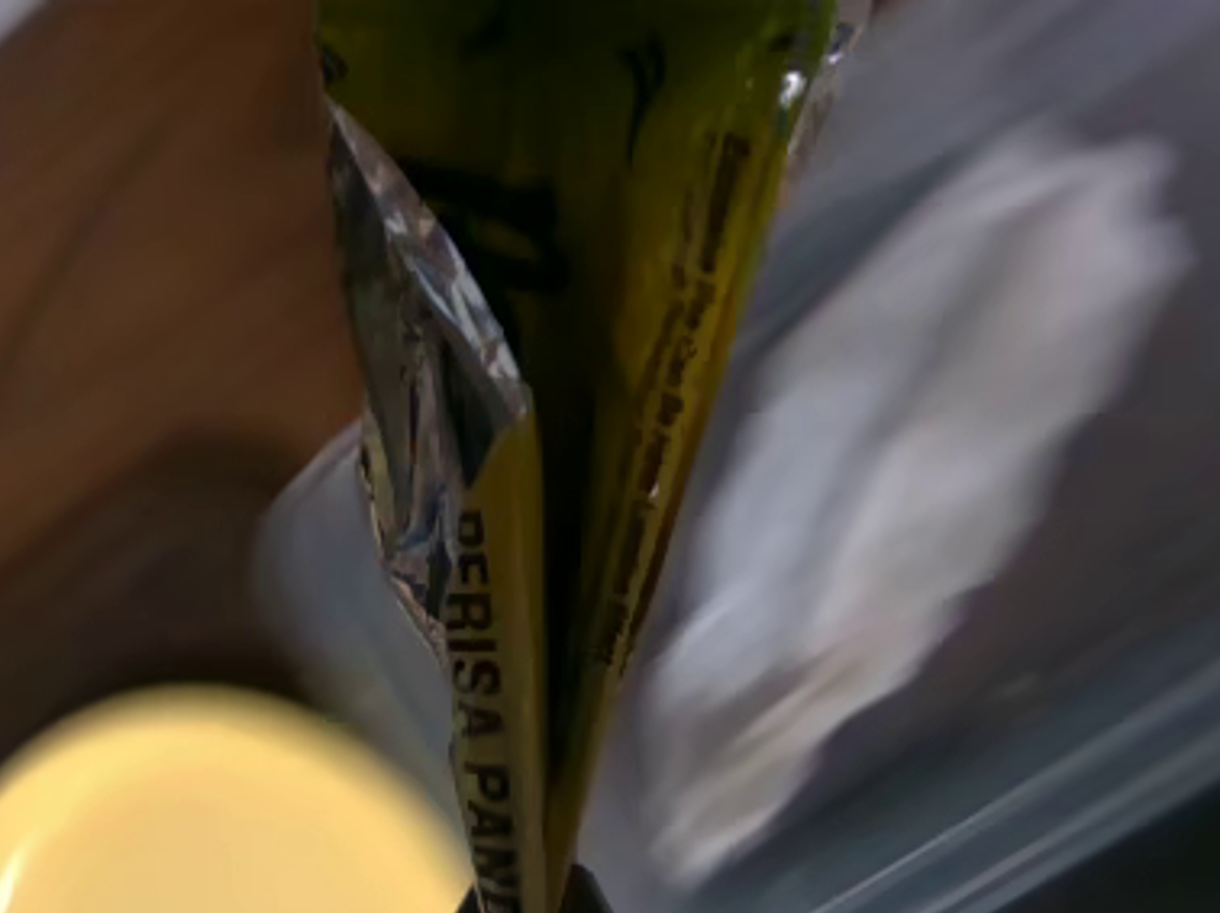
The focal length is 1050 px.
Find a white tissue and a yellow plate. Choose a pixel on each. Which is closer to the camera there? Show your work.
White tissue: pixel (934, 382), depth ≈ 25.6 cm
Yellow plate: pixel (201, 882), depth ≈ 30.2 cm
Compare the depths: 25.6 < 30.2
Closer to the camera: white tissue
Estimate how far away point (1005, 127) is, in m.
0.255
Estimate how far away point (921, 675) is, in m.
0.262
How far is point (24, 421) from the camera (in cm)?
32.9
